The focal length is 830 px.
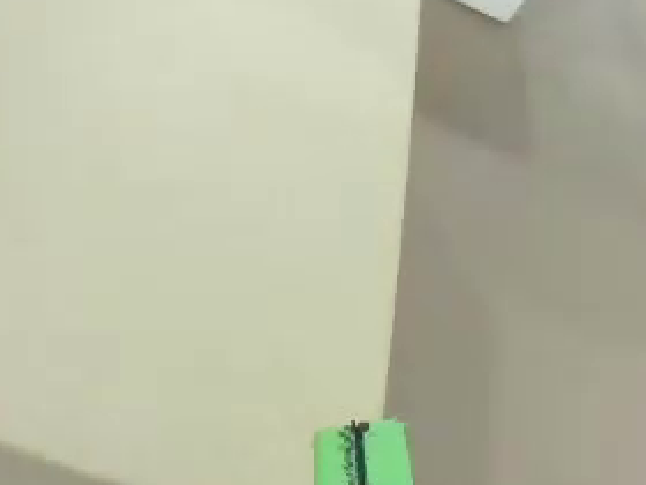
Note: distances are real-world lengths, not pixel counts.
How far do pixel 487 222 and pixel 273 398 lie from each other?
0.956 ft

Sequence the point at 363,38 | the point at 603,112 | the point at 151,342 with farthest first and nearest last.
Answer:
the point at 603,112, the point at 363,38, the point at 151,342

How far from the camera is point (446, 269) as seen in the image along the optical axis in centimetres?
44.9

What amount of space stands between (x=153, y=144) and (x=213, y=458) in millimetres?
107

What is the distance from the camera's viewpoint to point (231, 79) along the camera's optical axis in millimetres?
296

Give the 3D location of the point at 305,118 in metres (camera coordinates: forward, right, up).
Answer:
(0.298, -0.006, 0.045)

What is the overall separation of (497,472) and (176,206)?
0.219m

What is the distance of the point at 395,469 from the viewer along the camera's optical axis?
0.131 metres

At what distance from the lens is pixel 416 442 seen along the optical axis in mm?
372

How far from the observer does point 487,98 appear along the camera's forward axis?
0.567m

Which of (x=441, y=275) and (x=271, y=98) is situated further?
(x=441, y=275)

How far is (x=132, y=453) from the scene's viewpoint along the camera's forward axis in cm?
19.7

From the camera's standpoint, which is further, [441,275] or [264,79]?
[441,275]

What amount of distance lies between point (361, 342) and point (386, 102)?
0.116 metres

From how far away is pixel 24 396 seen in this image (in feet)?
0.639

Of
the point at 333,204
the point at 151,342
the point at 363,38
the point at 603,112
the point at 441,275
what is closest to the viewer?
the point at 151,342

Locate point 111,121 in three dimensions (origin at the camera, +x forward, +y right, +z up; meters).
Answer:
(0.261, -0.068, 0.040)

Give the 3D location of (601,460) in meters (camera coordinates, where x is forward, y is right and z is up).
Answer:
(0.412, 0.148, -0.112)

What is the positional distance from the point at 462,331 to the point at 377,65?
15.5cm

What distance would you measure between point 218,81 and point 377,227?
0.077m

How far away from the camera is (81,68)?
0.270 metres

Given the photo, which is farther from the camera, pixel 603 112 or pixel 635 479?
pixel 603 112

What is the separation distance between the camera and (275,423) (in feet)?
0.715
